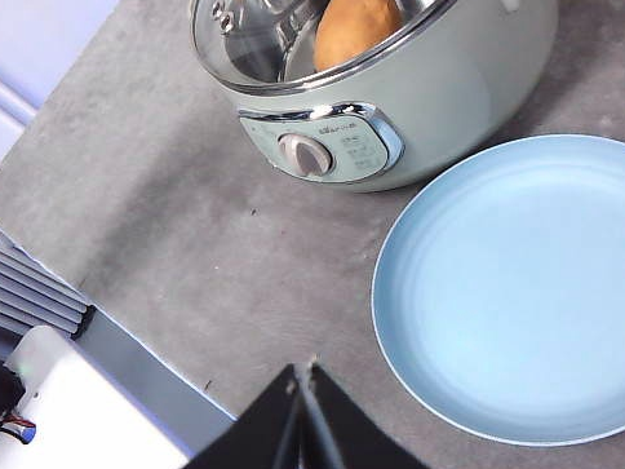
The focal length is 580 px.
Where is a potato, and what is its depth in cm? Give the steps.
Pixel: (362, 16)
Edge pixels: (315, 39), (393, 0)
Size in pixels = sqrt((393 - 315)^2 + (39 - 0)^2) = 87 px
True size: about 6.0 cm
Depth = focal length * true size / size in pixels = 580 * 6.0 / 87 = 40.0 cm
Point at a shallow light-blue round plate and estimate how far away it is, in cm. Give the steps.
Pixel: (540, 281)
Edge pixels: (538, 137), (538, 445)
Size in pixels = 445 - 137 = 308 px
True size: about 19.7 cm
Depth = focal length * true size / size in pixels = 580 * 19.7 / 308 = 37.1 cm
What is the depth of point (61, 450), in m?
0.510
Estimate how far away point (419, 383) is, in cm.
36.7
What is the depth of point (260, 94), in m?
0.378
